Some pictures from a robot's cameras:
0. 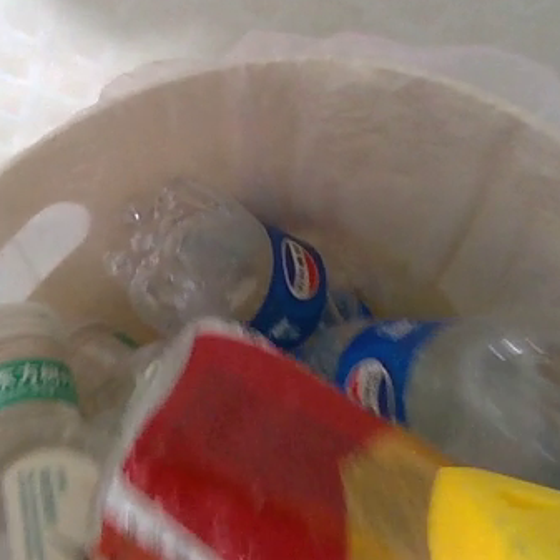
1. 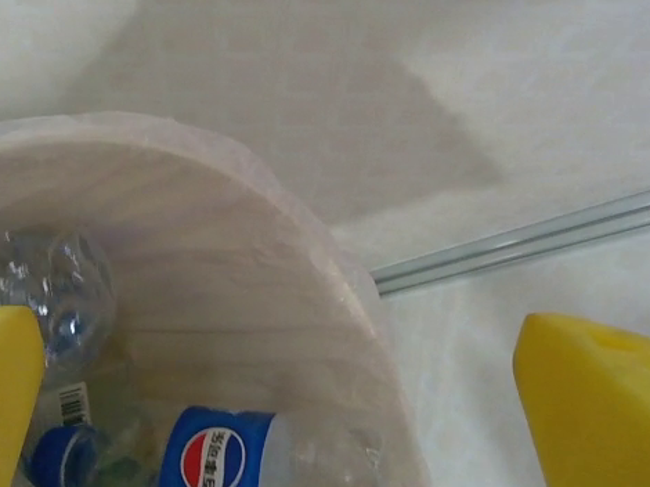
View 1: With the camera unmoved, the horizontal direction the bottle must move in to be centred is right.
